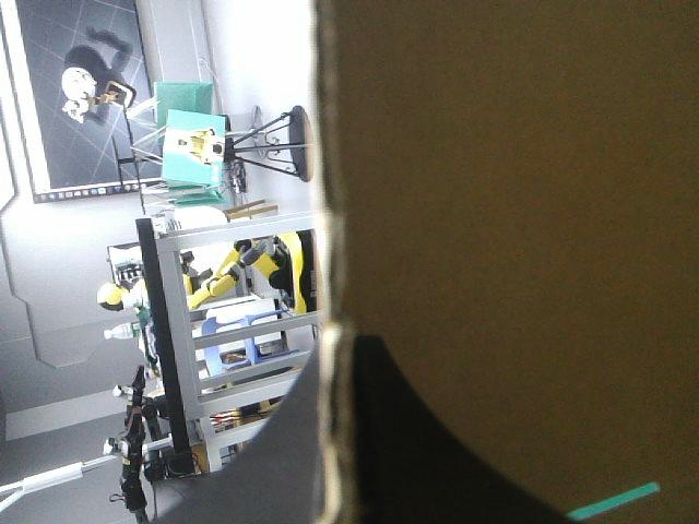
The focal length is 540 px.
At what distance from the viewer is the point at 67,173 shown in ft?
17.904

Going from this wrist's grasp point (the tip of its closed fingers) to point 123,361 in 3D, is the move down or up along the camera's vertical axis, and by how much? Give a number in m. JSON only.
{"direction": "down", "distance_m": 1.216}

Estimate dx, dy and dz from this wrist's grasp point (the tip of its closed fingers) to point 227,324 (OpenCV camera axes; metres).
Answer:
(-0.977, 0.717, 4.384)

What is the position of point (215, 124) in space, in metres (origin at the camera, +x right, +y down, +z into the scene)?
(-0.785, -0.671, 3.291)

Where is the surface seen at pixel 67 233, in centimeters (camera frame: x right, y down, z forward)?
(-269.0, -2.0, 528.1)

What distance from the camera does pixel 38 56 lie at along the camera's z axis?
17.301 ft

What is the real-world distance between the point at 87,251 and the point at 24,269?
569mm

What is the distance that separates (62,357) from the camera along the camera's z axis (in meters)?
5.240

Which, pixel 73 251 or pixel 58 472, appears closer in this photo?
pixel 58 472

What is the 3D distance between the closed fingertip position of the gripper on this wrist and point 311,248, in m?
3.336

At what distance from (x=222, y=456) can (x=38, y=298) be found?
13.485 ft

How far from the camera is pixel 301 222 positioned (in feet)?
6.566

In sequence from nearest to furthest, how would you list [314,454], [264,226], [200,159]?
[314,454] → [264,226] → [200,159]

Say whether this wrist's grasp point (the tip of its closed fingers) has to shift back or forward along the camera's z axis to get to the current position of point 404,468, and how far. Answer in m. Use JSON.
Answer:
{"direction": "back", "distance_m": 0.051}

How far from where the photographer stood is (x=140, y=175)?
344.7 cm

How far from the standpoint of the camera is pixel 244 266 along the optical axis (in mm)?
3482

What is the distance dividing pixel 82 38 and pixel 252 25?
225.1 centimetres

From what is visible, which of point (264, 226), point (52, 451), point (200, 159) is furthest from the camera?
point (52, 451)

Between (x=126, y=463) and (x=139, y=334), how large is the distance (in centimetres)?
42.1

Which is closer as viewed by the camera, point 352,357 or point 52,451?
point 352,357

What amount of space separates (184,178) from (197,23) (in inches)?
118.21

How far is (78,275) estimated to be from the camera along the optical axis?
5327 mm

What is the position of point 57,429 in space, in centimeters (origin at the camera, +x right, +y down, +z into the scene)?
(-268.9, 182.4, 510.8)

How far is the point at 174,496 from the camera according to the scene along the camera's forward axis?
1650mm

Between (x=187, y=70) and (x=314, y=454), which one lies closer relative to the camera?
(x=314, y=454)

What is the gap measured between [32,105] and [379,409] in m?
6.157

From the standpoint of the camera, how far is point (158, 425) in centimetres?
218.7
